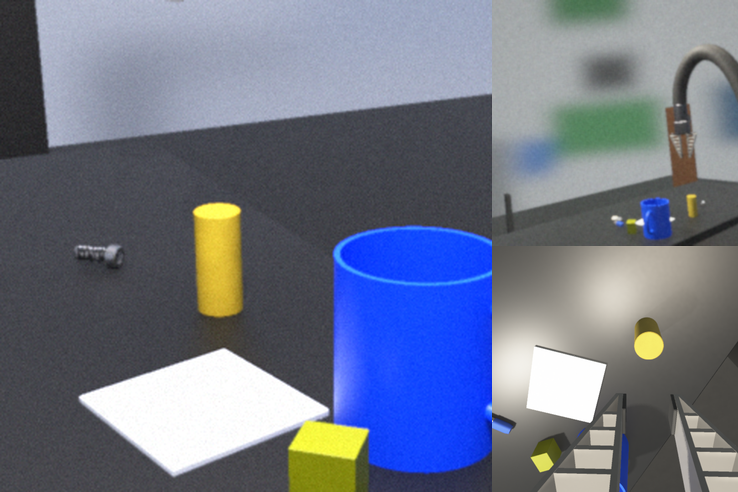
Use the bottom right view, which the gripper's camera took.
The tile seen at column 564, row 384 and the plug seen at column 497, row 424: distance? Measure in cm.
12.7 cm
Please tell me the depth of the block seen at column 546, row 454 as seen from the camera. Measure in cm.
40.5 cm
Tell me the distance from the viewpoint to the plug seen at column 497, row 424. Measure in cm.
41.7 cm
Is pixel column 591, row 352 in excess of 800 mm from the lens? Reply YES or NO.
NO
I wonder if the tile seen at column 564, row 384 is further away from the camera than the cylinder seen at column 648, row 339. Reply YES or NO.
YES
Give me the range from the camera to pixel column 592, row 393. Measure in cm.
39.5 cm
